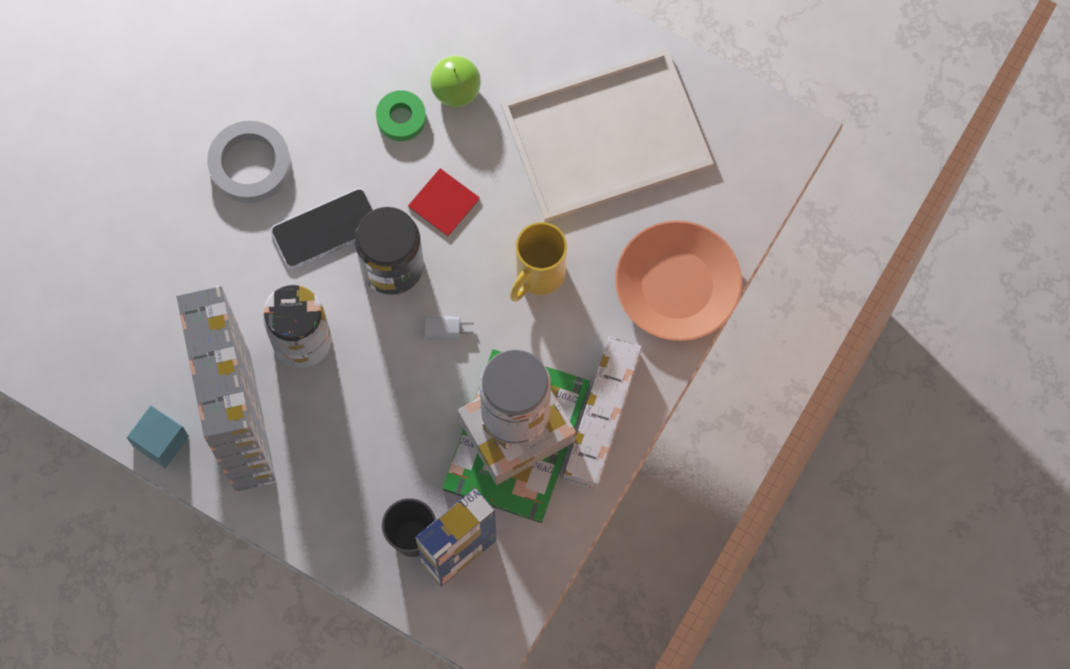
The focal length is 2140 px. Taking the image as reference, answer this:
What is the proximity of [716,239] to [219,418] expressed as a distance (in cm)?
76.1

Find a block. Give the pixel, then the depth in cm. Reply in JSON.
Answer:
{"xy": [157, 436], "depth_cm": 282.8}

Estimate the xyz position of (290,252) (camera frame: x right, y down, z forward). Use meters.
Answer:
(-0.337, -0.112, 2.953)

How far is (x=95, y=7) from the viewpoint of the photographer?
3071mm

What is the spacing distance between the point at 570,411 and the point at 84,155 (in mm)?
775

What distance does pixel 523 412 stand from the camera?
8.693 feet

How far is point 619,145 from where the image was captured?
3.007 meters

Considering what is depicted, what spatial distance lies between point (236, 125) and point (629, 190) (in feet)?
1.822

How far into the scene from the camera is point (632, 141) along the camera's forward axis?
3.009 meters

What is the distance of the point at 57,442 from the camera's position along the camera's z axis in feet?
11.541

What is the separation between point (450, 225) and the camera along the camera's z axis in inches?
116.82

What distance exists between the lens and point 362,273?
9.614ft

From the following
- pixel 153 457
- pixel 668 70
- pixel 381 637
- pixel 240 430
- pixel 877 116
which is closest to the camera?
pixel 240 430

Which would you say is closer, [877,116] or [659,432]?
[659,432]

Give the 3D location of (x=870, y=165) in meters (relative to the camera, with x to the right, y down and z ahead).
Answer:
(0.574, -0.290, 3.668)

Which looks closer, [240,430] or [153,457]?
[240,430]

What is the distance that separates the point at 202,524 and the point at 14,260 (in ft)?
2.255

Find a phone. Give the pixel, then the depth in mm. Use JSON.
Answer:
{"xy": [321, 228], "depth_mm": 2963}

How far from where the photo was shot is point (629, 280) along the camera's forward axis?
115.67 inches
